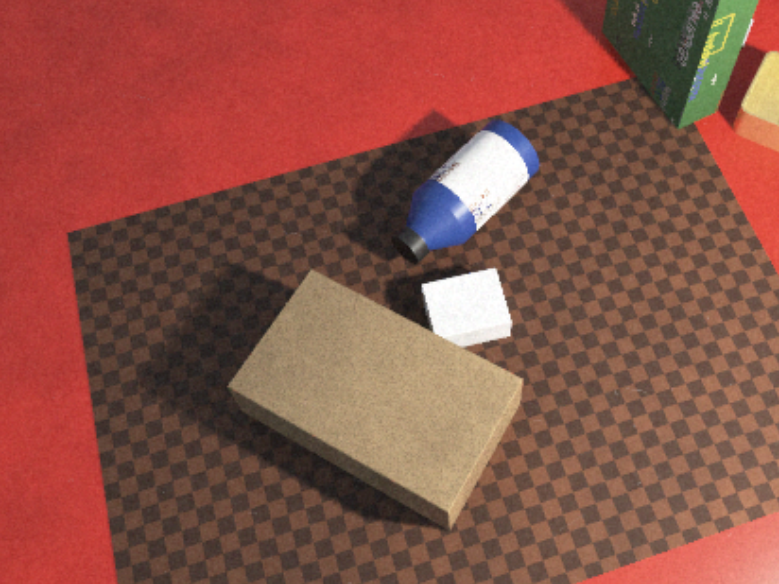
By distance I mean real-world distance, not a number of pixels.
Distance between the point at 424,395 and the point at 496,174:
19.8 cm
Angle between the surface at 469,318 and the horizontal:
1°
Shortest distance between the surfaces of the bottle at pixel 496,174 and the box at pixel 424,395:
5.7 cm
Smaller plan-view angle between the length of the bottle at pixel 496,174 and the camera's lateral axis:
46°
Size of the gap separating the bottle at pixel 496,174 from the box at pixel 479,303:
2.0 cm
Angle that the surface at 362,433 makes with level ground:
0°
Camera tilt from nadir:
26°
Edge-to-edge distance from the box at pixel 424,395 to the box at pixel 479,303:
0.5 cm
